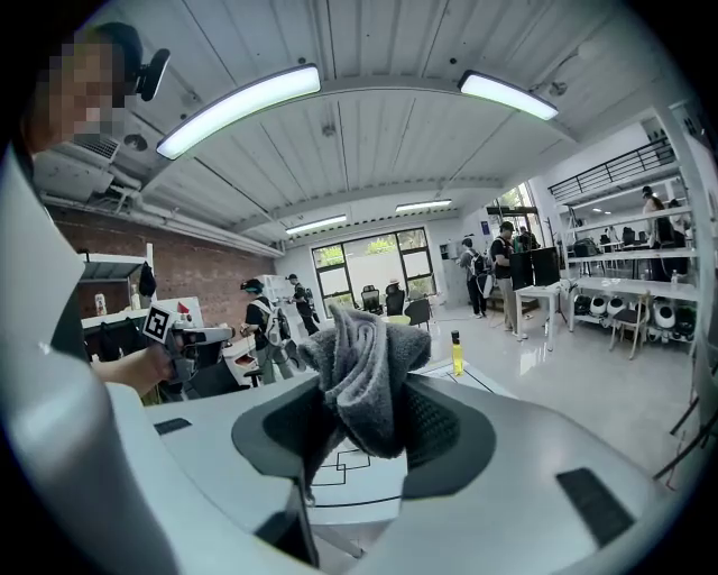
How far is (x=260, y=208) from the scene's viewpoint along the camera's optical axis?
2.551m

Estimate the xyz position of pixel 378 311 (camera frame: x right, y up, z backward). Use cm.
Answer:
(43.8, -59.8, -456.1)

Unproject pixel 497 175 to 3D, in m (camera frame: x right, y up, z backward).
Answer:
(3.002, 2.534, -2.744)

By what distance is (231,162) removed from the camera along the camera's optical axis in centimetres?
142.0

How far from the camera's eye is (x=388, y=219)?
474.6cm

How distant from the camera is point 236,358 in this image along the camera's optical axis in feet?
6.410

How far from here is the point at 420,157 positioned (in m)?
2.178

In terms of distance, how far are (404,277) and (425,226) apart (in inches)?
66.44

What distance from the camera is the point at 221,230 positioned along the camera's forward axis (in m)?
2.285

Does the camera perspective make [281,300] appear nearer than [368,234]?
Yes

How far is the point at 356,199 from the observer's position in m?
2.897

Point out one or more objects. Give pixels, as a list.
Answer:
- lined tabletop [359, 484]
- cloth [359, 372]

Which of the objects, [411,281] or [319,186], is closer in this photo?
[319,186]

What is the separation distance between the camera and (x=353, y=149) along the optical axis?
6.052 feet

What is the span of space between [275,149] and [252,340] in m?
2.888

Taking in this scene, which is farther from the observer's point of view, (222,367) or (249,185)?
(249,185)

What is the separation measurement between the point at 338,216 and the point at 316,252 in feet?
6.394

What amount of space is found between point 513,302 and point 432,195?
118.27 inches
